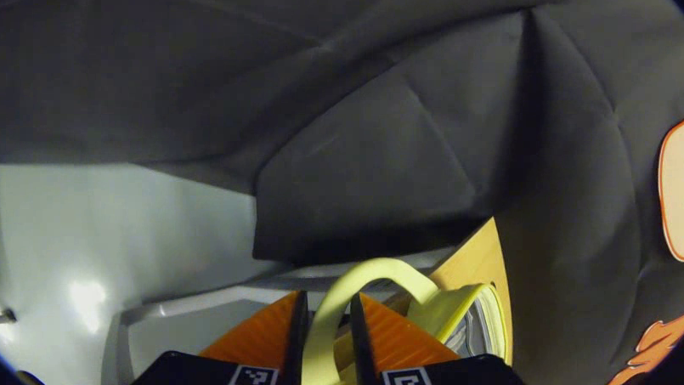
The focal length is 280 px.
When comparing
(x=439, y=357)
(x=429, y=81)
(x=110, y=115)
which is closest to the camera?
(x=439, y=357)

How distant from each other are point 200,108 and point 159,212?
1.408 feet

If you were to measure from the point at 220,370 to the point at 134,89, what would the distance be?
0.49 meters

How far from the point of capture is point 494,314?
0.776ft

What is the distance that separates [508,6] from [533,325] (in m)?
0.81

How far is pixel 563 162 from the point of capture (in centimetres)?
41.5

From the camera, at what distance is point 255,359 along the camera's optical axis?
74 millimetres

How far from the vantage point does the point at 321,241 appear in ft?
2.67

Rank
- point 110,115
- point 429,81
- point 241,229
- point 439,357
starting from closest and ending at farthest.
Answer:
point 439,357 < point 110,115 < point 429,81 < point 241,229

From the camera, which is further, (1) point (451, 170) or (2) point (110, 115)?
(1) point (451, 170)

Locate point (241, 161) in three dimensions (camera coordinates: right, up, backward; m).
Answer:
(-0.289, 0.099, -0.741)

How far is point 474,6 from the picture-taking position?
1.055ft

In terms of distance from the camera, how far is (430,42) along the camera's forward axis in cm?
45.4

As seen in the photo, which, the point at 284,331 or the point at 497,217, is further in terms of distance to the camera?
the point at 497,217

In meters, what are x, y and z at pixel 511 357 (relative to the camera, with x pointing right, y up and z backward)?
(0.470, -0.522, -0.506)

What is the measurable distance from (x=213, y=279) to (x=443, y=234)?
2.299 feet

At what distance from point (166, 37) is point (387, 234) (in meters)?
0.70

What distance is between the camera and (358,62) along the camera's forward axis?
0.46 m

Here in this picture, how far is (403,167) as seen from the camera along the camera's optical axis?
63.3 cm

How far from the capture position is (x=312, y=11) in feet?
0.98

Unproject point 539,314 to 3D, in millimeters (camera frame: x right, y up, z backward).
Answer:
(484, -346, -470)

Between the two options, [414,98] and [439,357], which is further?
[414,98]

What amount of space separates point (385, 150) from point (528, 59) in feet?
1.37
